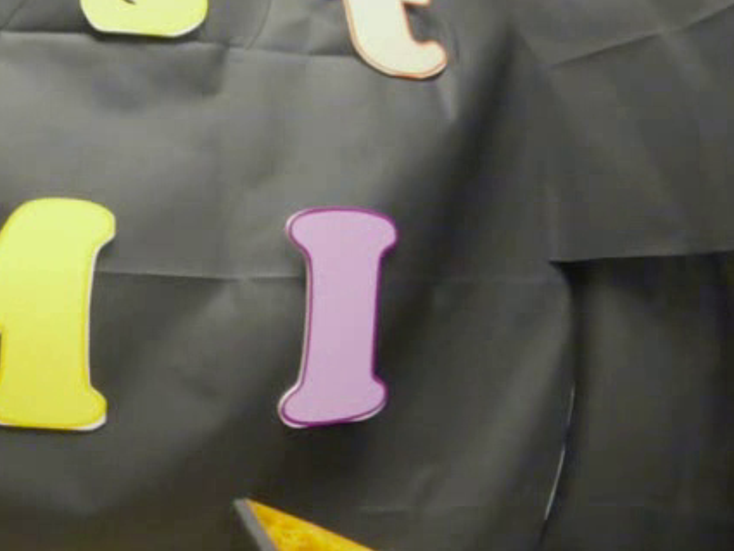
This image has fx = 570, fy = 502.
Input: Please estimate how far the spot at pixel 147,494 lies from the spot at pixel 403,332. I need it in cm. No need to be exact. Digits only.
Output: 43
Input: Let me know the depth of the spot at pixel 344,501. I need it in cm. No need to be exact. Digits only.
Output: 74
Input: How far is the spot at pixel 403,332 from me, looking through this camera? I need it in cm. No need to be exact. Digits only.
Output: 81
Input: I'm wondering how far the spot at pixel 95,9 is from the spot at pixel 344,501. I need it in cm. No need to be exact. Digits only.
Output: 89
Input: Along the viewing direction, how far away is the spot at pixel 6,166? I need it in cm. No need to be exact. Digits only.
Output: 57
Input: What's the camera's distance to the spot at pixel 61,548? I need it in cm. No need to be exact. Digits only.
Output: 54
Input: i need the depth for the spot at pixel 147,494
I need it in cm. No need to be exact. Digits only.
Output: 61
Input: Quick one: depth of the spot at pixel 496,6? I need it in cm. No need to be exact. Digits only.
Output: 108
